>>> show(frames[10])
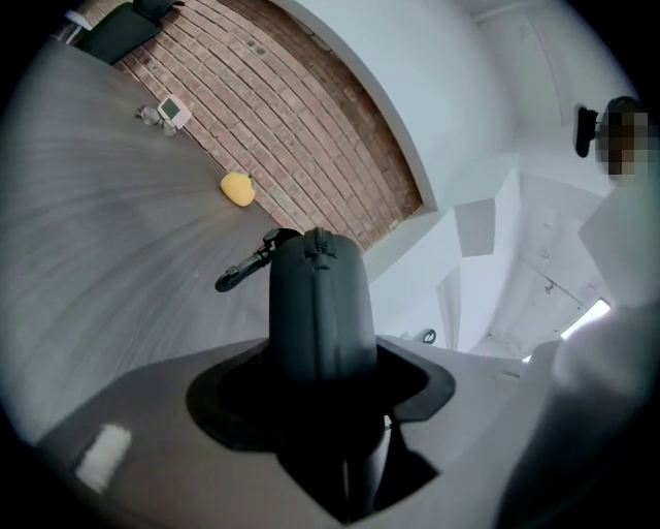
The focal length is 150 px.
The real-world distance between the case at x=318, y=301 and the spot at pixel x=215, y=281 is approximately 14.9cm.
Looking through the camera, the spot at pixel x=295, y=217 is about 65.8cm away.
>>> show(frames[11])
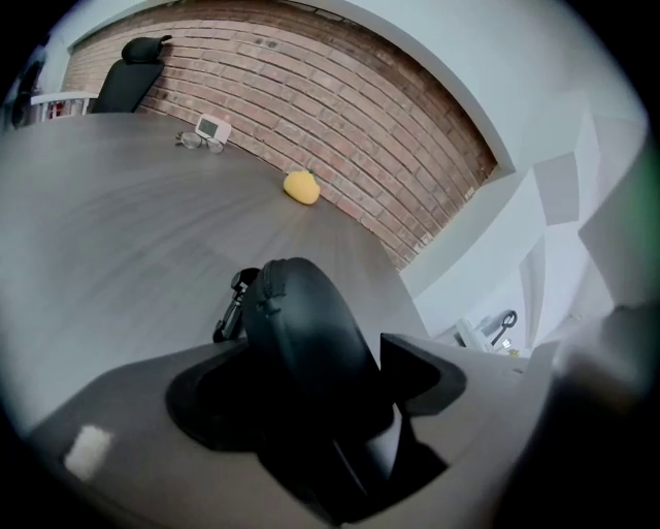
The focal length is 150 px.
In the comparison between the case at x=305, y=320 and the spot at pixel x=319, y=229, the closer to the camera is the case at x=305, y=320.
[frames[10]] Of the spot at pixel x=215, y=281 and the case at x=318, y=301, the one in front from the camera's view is the case at x=318, y=301.
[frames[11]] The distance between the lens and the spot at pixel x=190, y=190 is 16.6cm.
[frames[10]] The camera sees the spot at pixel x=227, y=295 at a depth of 16.0cm.
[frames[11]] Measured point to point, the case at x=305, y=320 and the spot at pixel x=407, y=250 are 76.0cm apart.
